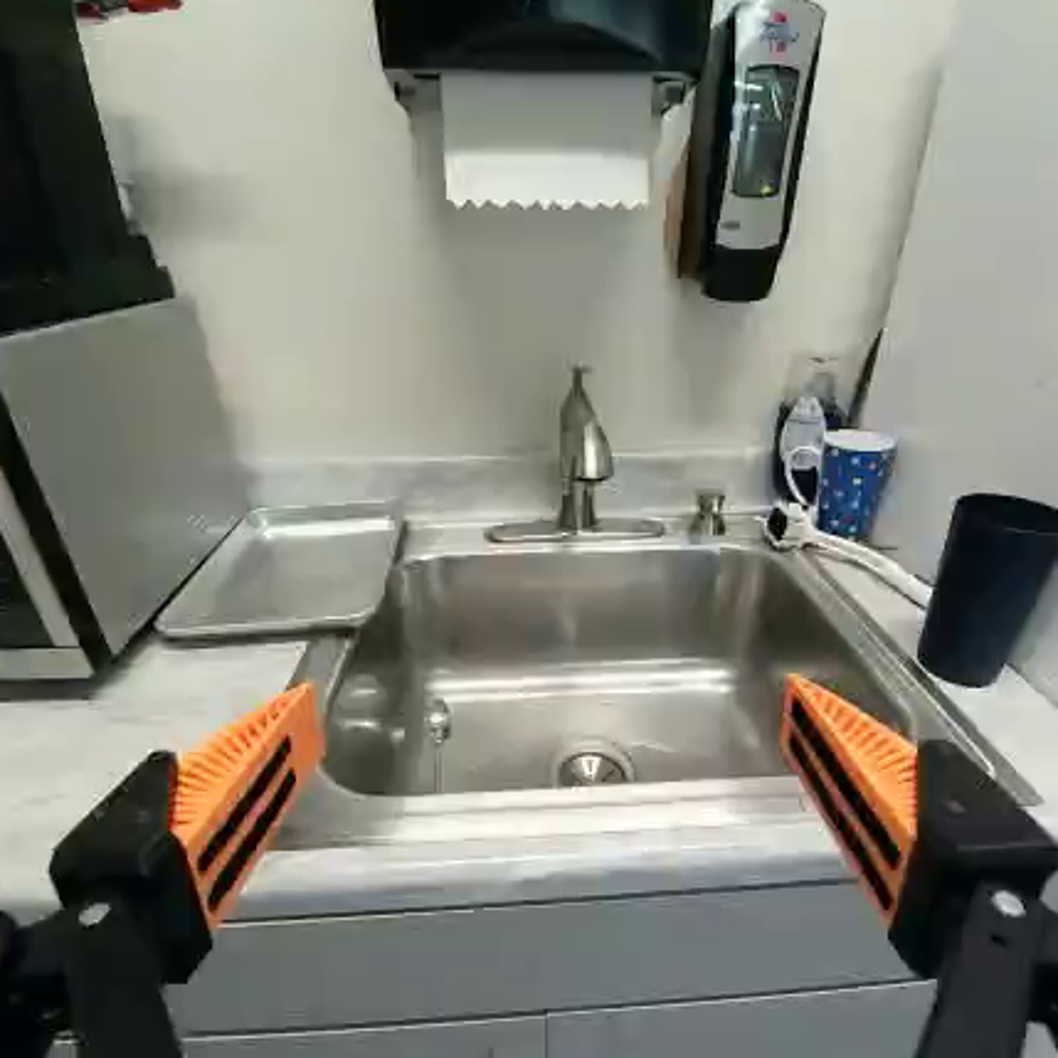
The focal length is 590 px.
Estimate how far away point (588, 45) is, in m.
0.507
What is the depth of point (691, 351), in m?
0.857
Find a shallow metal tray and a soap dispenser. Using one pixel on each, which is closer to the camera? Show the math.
Shallow metal tray: pixel (284, 568), depth ~ 75.2 cm
Soap dispenser: pixel (755, 154), depth ~ 66.0 cm
Compare the depths: 66.0 < 75.2
Closer: soap dispenser
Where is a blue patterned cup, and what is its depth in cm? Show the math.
Location: (849, 479)
Edges: (847, 538), (862, 431)
Size in the image = sqrt((862 - 847)**2 + (538 - 431)**2) = 108 px
True size ~ 14.4 cm
Distance from the camera = focal length * true size / size in the image = 590 * 14.4 / 108 = 78.7 cm
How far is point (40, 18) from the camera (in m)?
0.489
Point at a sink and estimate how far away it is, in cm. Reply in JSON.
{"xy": [595, 657], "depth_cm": 87.7}
